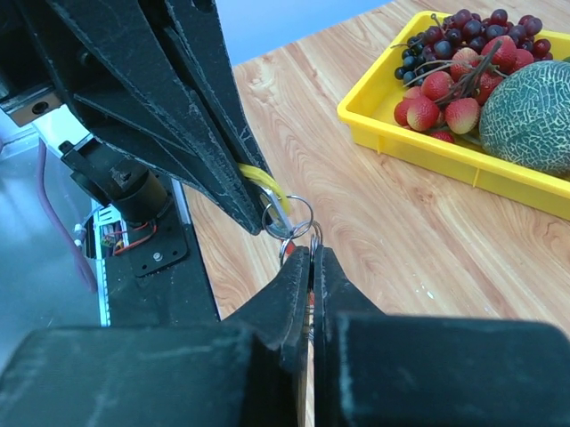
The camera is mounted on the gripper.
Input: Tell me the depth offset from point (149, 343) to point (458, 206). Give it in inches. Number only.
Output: 15.6
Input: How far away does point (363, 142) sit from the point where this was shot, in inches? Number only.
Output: 19.9
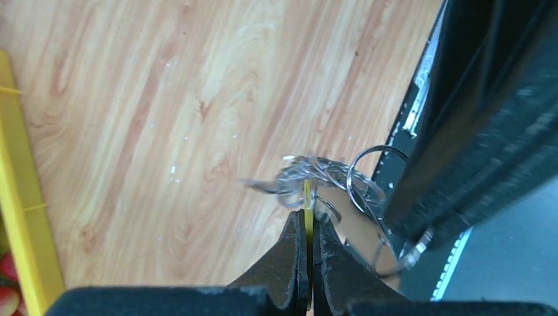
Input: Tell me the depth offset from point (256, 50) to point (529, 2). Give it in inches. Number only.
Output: -13.1
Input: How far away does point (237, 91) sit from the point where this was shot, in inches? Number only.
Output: 16.2
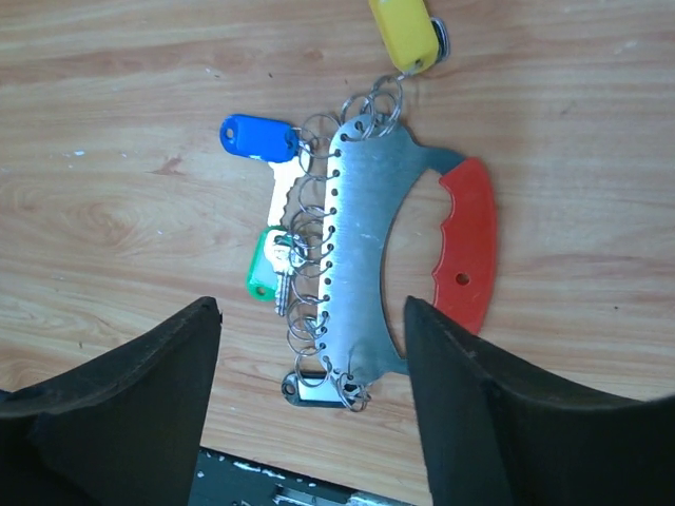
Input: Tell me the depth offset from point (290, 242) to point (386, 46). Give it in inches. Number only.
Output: -1.8
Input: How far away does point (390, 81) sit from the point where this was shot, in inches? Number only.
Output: 8.6
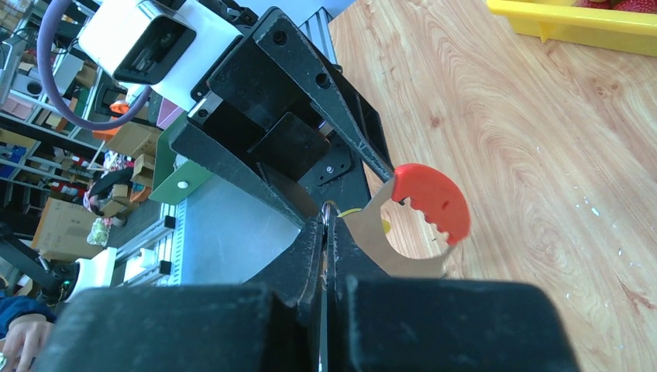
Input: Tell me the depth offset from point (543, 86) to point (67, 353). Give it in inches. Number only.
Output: -12.9
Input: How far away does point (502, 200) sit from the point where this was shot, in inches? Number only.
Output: 13.7
